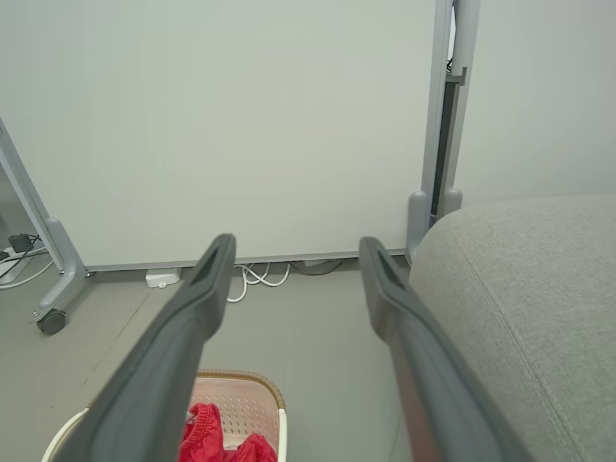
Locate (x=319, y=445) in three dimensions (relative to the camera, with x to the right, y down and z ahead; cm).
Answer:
(1.9, 36.1, 52.2)

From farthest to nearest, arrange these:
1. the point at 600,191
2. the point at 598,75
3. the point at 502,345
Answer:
the point at 600,191 → the point at 598,75 → the point at 502,345

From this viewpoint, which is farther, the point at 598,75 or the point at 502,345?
the point at 598,75

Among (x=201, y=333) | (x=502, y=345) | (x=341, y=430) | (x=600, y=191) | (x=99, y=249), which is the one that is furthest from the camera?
(x=99, y=249)

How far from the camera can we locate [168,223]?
0.819 metres

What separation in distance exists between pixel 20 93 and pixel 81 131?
0.146 metres

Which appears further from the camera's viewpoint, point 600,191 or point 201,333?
point 600,191

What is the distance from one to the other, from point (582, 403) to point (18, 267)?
1.499 metres

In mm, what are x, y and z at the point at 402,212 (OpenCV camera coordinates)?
(234, -46, 784)

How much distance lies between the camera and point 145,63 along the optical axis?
0.620 m

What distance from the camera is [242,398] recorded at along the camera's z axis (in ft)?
1.582

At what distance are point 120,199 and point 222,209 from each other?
26.3cm

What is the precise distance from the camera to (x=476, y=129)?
0.672 metres

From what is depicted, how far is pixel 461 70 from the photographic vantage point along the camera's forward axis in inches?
24.11

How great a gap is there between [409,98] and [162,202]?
2.060 ft

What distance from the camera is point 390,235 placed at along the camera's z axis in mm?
820

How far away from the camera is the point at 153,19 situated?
0.581 m

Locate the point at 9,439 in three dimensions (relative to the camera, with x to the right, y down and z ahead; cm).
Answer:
(-57.4, 40.1, 55.4)

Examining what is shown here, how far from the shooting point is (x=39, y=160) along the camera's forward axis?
736 mm

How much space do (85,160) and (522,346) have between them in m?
0.899

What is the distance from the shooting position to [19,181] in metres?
0.765

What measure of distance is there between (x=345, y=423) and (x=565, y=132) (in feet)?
2.439

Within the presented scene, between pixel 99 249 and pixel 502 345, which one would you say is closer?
pixel 502 345
